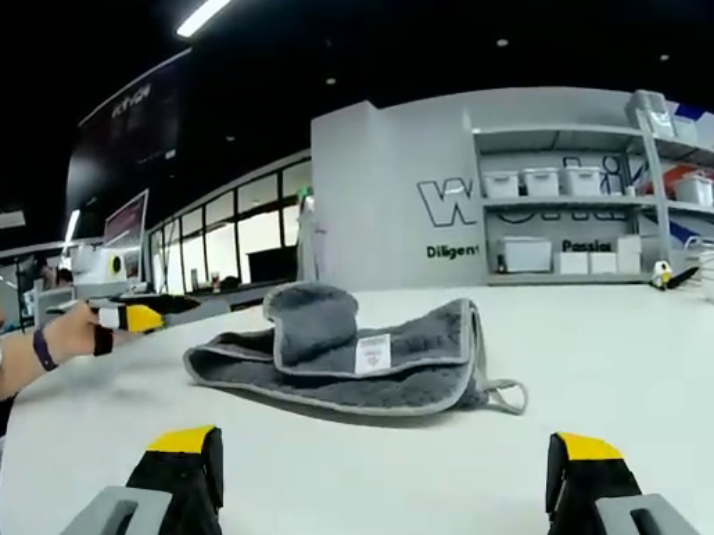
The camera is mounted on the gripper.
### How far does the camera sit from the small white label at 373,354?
25.5 centimeters

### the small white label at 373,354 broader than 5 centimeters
no

